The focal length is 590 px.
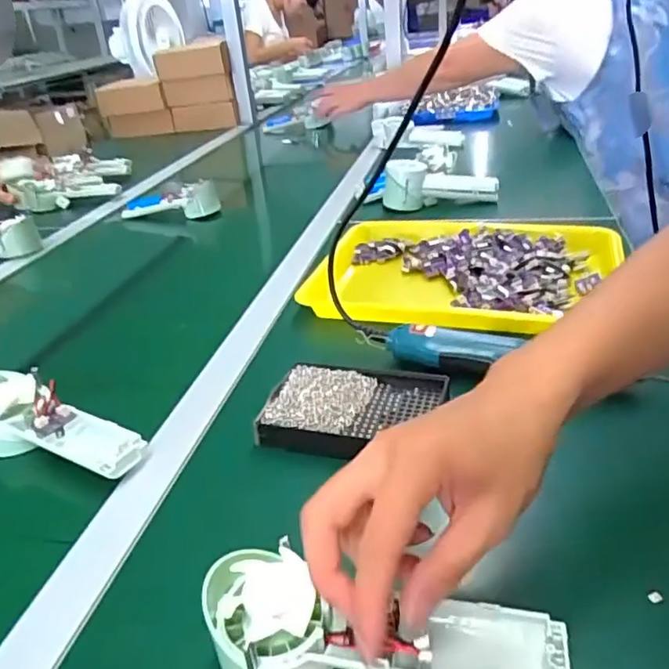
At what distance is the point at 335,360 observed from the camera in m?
0.582

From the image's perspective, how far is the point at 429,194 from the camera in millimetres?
912

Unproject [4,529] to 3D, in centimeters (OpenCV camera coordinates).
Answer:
(-27.2, 16.1, 48.6)

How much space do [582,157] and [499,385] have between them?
3.402 feet

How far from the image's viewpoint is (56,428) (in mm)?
479

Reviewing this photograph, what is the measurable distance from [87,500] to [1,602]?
0.098 m

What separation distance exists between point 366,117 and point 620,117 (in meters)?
0.770

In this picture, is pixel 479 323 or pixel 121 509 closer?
pixel 121 509

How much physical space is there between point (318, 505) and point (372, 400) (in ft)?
0.695

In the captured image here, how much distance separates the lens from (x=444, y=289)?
2.218 ft

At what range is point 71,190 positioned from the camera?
1.131 metres

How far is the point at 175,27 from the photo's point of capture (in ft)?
7.646

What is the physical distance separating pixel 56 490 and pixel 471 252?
1.643 feet

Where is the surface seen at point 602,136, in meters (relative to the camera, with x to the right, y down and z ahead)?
(0.507, -0.375, 1.120)

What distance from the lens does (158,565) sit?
39.5 centimetres

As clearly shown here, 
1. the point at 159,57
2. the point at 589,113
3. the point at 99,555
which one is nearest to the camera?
the point at 99,555

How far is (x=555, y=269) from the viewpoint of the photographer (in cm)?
65.9

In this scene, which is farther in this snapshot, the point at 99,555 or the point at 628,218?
the point at 628,218

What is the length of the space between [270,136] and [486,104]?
577 millimetres

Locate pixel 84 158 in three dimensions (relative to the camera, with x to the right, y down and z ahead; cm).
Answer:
(-54.0, -37.9, 127.4)

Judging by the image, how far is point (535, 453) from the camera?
0.948 ft

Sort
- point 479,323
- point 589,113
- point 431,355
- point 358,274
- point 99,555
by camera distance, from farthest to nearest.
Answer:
point 589,113
point 358,274
point 479,323
point 431,355
point 99,555

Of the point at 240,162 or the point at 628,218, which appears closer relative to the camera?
the point at 628,218
